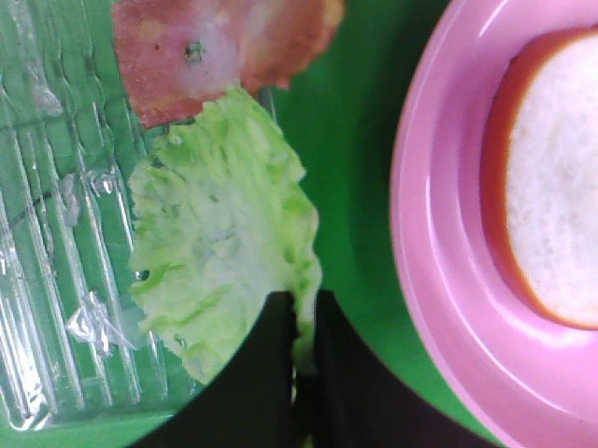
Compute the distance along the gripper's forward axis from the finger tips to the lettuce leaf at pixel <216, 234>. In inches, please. around 1.1 inches
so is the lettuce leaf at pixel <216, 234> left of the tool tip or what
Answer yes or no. yes
